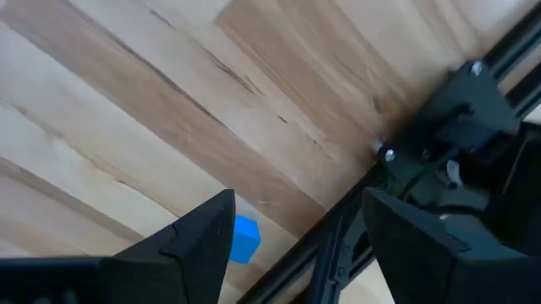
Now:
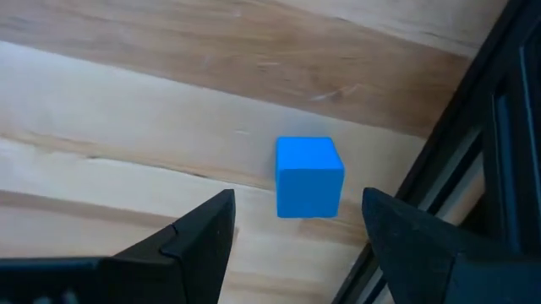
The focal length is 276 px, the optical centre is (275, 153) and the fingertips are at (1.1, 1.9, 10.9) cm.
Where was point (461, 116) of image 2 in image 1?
[316, 235]
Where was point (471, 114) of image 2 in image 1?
[319, 235]
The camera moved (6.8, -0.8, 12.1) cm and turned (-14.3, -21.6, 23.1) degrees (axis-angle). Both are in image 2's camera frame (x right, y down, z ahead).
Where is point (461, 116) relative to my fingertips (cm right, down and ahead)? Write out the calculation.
In image 1: (316, 235)
Lens distortion: small, but the parallax is too slight for a reliable depth
Depth by eye ~ 13.6 cm
Right of the camera = (x - centre x) * depth / focal length = (461 - 275) * 13.6 / 276 = 9.2 cm
Down from the camera = (y - centre y) * depth / focal length = (116 - 153) * 13.6 / 276 = -1.8 cm
From the fingertips = (right, down, depth) - fingertips = (9.2, -1.8, 13.6) - (1.1, 1.9, 10.9) = (8.1, -3.7, 2.7) cm
Would the fingertips close on that exact spot? no
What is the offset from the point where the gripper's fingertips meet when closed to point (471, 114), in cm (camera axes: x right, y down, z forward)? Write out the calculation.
In image 1: (319, 235)
Lens distortion: small
With the camera's turn undone = (319, 235) rotated by (14.3, 21.6, -23.1) degrees = (452, 123)
Disparity in x = 452 - 471 = -19 px
Pixels from centre = 452 - 275 = 177 px
Depth = (focal length * move right - pixels from centre * move ahead) / disparity = (276 * 6.8 - 177 * 12.1) / (-19) = (1876.8 - 2141.7) / (-19) = -264.9 / (-19) = 13.9 cm
Right of the camera ~ 10.0 cm
Down from the camera ~ -2.0 cm
From the fingertips = (right, down, depth) - fingertips = (10.0, -2.0, 13.9) - (1.1, 1.9, 10.9) = (8.9, -3.9, 3.0) cm
Would the fingertips close on that exact spot? no
